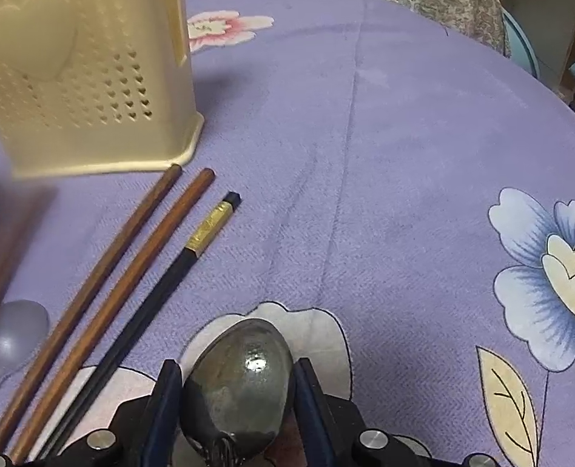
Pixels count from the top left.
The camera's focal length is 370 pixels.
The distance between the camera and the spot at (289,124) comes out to 24 cm.
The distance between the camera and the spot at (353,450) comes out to 7 cm.
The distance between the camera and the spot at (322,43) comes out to 34 cm.
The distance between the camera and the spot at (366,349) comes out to 14 cm.
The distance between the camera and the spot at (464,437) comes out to 11 cm.
